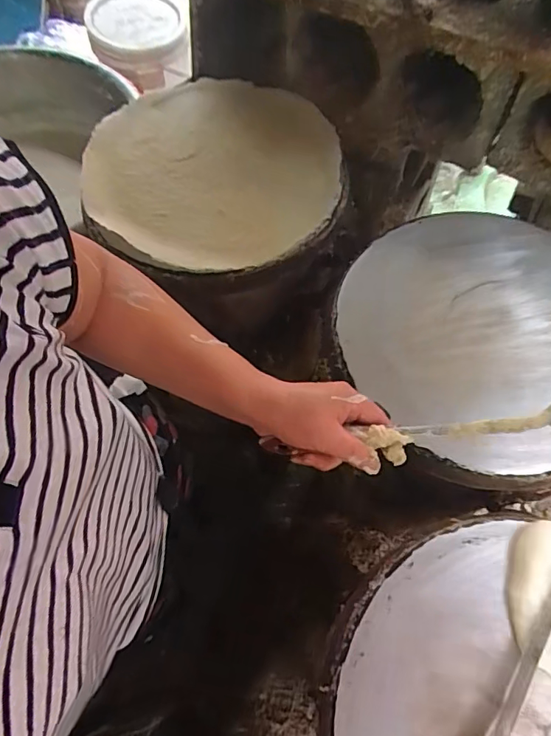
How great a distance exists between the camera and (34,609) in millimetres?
269

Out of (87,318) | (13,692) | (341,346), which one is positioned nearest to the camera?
(13,692)

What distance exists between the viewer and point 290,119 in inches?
30.45

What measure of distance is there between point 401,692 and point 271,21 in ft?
3.143

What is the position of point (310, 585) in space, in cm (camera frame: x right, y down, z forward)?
(9.0, 55.2, 118.7)

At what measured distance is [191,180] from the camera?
723 mm

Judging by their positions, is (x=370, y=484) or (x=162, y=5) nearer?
(x=370, y=484)

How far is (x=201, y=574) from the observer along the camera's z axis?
1.180m

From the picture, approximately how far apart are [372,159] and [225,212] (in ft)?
1.066

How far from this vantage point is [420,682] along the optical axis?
1.398 feet

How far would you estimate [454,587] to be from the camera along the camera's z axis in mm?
466

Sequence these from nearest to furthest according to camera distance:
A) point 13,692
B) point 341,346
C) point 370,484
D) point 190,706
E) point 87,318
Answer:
point 13,692, point 87,318, point 341,346, point 370,484, point 190,706

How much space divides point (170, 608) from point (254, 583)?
0.213 metres

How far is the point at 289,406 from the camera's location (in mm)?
395

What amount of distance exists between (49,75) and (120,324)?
38.87 inches

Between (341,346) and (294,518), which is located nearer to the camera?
(341,346)

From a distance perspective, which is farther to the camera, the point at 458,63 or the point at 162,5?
the point at 162,5

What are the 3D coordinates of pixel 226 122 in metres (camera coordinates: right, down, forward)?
(-0.075, -0.377, 0.789)

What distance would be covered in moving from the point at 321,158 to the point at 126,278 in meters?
0.415

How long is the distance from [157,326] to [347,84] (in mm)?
643

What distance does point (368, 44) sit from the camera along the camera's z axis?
0.729 metres

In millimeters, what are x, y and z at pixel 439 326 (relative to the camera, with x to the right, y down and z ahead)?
(204, -50, 600)

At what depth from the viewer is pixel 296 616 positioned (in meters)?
1.199
